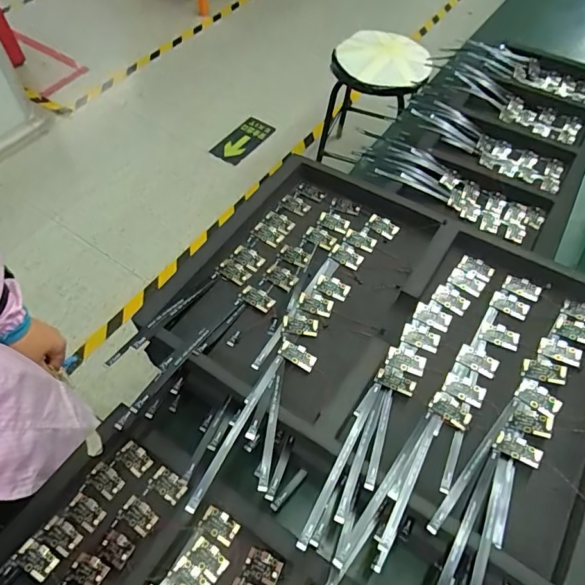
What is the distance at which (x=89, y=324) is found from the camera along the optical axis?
1.39 metres

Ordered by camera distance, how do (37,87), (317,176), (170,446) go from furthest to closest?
(37,87) > (317,176) > (170,446)

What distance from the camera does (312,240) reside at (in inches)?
20.77

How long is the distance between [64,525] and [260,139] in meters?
1.69

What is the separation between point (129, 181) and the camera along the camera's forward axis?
180.4cm

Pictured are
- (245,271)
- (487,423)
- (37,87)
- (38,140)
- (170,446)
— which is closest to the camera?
(487,423)

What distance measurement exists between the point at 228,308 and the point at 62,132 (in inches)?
71.78

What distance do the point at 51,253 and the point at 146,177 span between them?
0.51 metres

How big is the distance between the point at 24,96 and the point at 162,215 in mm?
797

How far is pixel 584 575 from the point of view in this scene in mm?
323

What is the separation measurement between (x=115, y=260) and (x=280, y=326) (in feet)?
4.06

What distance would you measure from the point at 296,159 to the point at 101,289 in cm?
110.1

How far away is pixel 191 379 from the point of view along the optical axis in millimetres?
442

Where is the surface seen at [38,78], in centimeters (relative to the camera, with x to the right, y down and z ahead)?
(-116.6, -98.3, 205.8)

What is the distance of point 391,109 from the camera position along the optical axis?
1.58 metres

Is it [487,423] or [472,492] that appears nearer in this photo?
[472,492]

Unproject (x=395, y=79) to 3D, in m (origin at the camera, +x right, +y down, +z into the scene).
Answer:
(0.316, -0.652, 1.374)

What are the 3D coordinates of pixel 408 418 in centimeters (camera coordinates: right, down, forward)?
(10.5, 11.3, 40.3)

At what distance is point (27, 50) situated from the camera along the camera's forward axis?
2065mm

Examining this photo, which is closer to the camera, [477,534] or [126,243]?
[477,534]

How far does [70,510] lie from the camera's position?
43.9 cm

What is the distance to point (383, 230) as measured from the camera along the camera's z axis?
0.54 m

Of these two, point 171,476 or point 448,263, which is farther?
point 448,263
